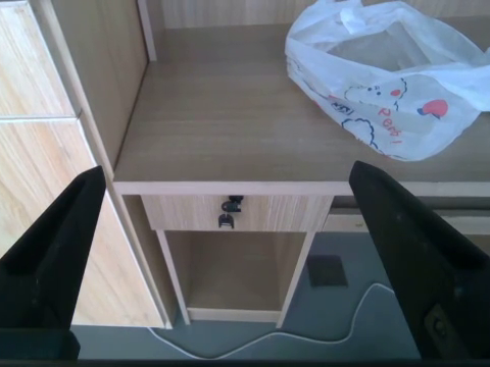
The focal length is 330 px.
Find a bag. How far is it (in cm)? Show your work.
Location: (399, 75)
Endpoints: (288, 34), (479, 114)
Apparent size = √((479 − 288)² + (114 − 34)²) = 207 px
True size ≈ 25.8 cm
Depth = focal length × true size / apparent size = 330 × 25.8 / 207 = 41.1 cm
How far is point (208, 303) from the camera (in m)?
0.910
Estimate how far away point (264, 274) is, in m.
0.944
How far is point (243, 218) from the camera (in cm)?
51.9
